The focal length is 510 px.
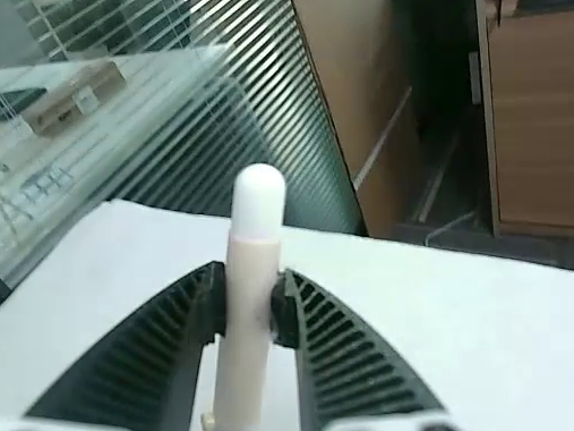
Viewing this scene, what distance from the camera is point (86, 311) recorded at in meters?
0.559

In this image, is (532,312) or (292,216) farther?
(292,216)

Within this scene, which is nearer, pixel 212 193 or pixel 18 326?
pixel 18 326

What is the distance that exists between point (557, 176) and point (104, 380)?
4.760 ft

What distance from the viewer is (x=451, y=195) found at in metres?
1.761

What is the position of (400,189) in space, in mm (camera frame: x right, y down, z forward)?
(390, -88, 1768)

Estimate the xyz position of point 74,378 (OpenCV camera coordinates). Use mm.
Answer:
(-38, 29, 92)

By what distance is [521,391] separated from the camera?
36.8 centimetres

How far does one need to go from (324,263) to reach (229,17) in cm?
71.6

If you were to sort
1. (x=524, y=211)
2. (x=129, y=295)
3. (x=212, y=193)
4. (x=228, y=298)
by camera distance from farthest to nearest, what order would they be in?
(x=524, y=211)
(x=212, y=193)
(x=129, y=295)
(x=228, y=298)

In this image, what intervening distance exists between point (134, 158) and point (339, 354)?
32.74 inches

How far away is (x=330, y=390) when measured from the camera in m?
0.092

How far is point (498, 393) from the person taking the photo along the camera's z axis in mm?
371

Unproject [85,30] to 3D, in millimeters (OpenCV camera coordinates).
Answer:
(-310, -285, 775)

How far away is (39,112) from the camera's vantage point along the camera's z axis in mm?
736

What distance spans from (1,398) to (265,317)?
1.553ft

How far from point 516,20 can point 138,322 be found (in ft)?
4.144

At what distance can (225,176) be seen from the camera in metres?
1.079

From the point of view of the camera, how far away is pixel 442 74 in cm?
203.0

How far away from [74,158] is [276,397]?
55.8cm

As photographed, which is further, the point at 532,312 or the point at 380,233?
the point at 380,233

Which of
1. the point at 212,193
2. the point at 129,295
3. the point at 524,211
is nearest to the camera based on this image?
the point at 129,295

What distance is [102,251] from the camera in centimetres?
63.4
